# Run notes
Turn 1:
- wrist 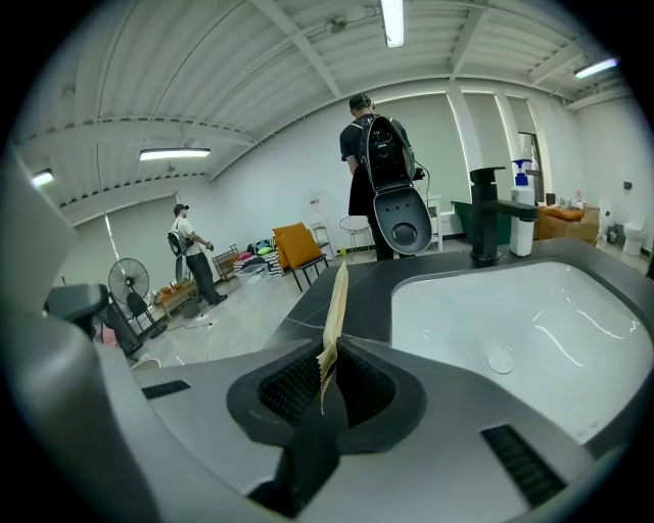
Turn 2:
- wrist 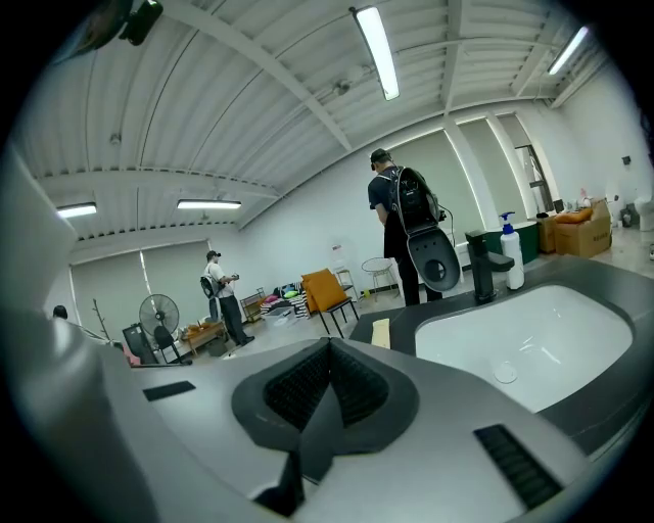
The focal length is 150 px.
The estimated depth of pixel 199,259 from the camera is three hundred thirty-four centimetres.
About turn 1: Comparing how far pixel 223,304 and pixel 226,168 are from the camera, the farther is pixel 226,168.
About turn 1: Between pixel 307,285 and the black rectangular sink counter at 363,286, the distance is one hundred ninety-four centimetres.
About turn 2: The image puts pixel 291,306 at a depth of three hundred seven centimetres.
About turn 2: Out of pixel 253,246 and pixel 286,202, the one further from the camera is pixel 253,246.
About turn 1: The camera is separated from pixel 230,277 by three hundred sixty-three centimetres.
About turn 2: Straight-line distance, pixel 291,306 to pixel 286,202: two hundred forty-two centimetres.
